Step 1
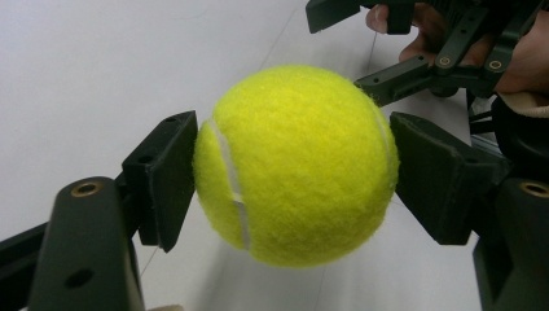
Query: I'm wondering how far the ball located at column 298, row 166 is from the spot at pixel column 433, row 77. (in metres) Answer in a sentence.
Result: My estimate is 0.136 metres.
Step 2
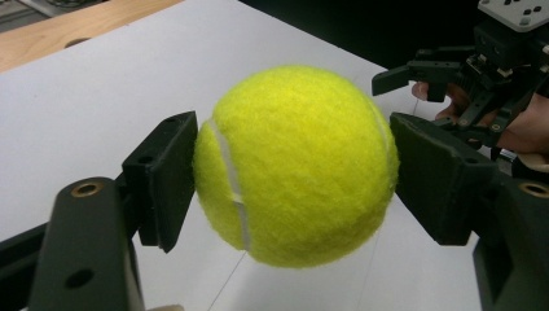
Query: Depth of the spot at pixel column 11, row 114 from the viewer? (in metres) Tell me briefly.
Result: Roughly 0.249 metres from the viewpoint.
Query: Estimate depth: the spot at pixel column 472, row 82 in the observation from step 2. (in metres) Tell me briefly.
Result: Somewhere near 0.273 metres.
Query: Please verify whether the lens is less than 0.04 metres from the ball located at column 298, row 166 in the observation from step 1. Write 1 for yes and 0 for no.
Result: 0
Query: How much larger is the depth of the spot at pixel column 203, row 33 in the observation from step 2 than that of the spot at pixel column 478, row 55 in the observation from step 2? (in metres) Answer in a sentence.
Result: I'd say 0.136 metres.
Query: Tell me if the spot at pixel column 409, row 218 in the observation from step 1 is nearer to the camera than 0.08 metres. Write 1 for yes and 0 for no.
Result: 0
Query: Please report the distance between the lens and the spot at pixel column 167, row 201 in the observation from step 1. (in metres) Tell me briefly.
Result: Roughly 0.078 metres.
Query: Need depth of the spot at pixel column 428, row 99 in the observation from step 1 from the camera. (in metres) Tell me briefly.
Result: Roughly 0.279 metres from the viewpoint.
